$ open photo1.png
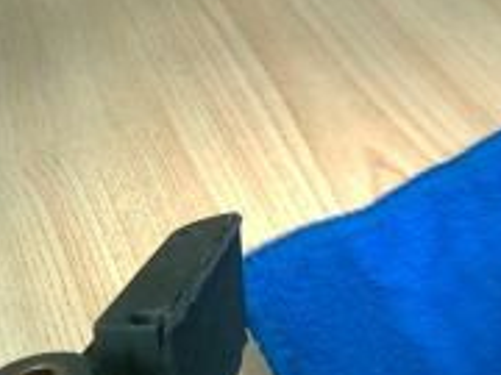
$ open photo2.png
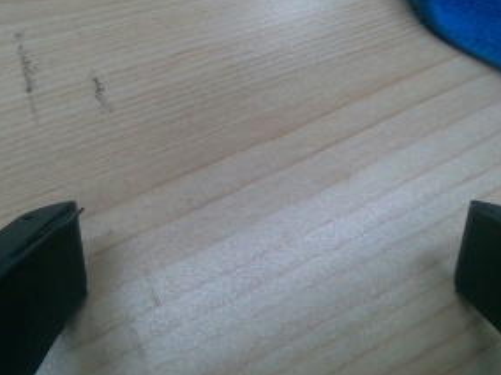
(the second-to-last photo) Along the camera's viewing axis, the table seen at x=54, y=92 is 7.1 in out.
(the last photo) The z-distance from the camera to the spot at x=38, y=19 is 5.4 in.
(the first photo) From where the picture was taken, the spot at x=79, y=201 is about 6.3 in away.
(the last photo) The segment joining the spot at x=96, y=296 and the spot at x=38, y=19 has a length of 4.2 in.
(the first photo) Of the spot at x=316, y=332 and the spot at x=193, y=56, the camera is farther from the spot at x=193, y=56.
